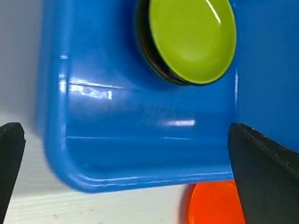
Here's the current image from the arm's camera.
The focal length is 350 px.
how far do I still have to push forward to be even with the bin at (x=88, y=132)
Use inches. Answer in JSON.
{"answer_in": 5.4}

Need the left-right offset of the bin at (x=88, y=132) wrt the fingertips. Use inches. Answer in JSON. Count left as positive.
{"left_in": 2.3}

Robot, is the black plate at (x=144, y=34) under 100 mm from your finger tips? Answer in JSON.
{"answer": false}

